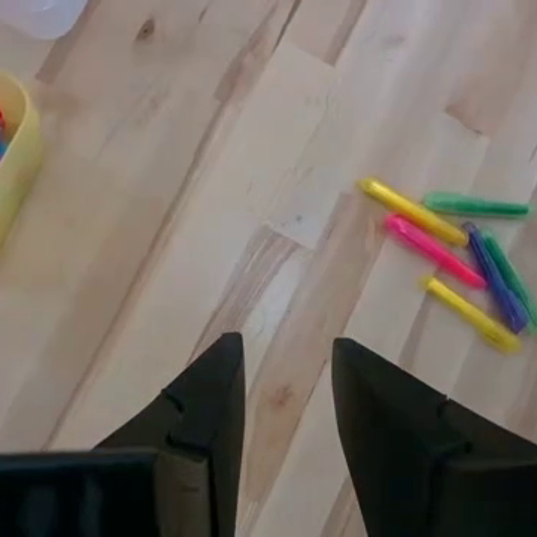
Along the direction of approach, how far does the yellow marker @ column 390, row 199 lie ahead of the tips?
approximately 24.1 centimeters
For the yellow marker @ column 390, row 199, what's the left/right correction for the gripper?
8.7 centimeters to the right
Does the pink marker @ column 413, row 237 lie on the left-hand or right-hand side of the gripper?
right
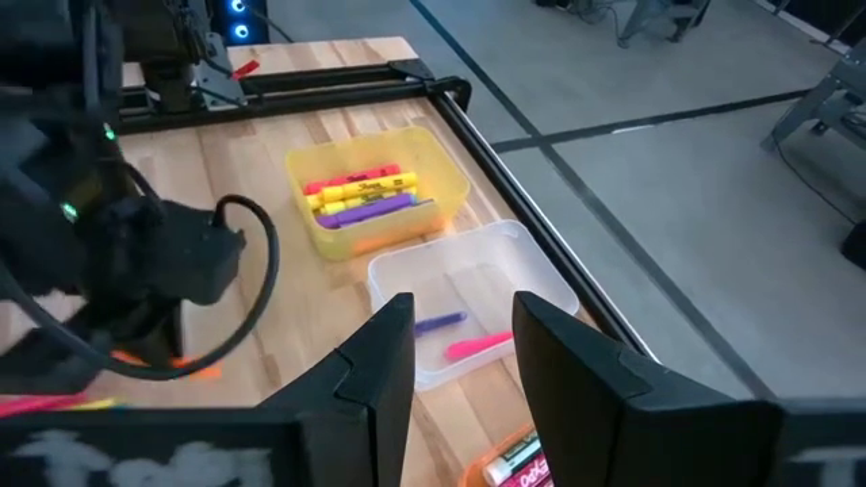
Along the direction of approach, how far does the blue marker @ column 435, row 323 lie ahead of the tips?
approximately 30.8 centimeters
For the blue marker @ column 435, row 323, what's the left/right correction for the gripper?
0.7 centimeters to the left
